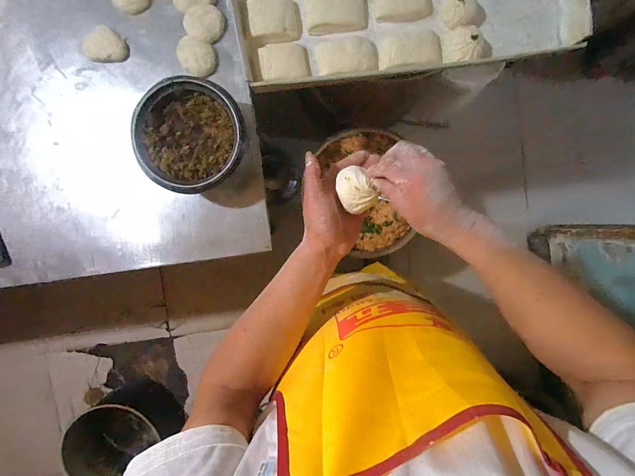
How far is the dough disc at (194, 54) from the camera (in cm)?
55.9
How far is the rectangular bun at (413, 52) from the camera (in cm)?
52.9
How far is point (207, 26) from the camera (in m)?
0.545
